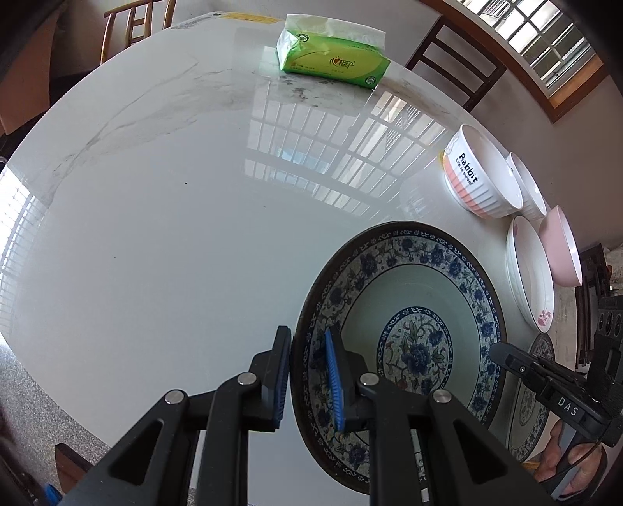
Q: How far is the round white table at (x=175, y=214) from me, looking through this camera?
A: 14.1 centimetres
Q: Can you tell how far the spot at (x=473, y=349) is from the camera?
A: 16.8 centimetres
Q: Which has the larger distance to the camera, the spot at (x=189, y=174) or the spot at (x=332, y=159)?
A: the spot at (x=332, y=159)
Q: How far does the camera sit from the blue-and-white floral plate at (x=409, y=335)?
A: 15.9 centimetres
Q: whether the spot at (x=386, y=392) is farther from the viewer than the spot at (x=137, y=127)
A: no
Q: Camera-to-spot at (x=442, y=312) range?
A: 17.3 centimetres
Q: Camera-to-spot at (x=363, y=169) range?
A: 19.9 centimetres
Q: Between the blue-and-white floral plate at (x=409, y=335) and the round white table at (x=175, y=214), how far is it?
A: 18.6 centimetres
